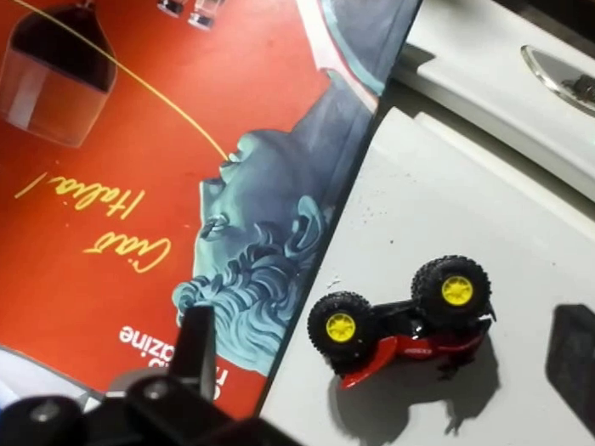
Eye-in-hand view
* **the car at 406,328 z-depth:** 29.0 cm
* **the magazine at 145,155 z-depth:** 35.6 cm
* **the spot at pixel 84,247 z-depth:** 34.9 cm
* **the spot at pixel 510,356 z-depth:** 31.1 cm
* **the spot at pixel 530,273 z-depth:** 31.9 cm
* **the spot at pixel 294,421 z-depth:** 32.0 cm
